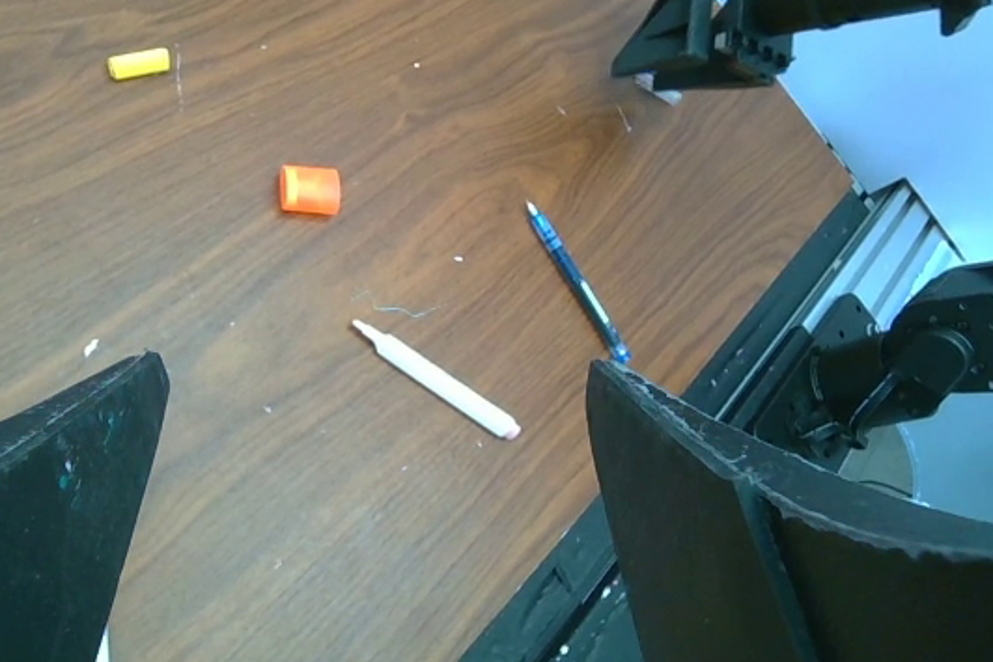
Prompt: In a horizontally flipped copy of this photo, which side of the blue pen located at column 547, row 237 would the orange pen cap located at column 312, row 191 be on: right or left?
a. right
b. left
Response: a

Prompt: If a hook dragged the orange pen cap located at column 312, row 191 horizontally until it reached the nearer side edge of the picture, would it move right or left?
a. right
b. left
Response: b

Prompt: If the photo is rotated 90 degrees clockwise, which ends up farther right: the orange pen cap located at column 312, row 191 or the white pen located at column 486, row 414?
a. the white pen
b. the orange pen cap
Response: b

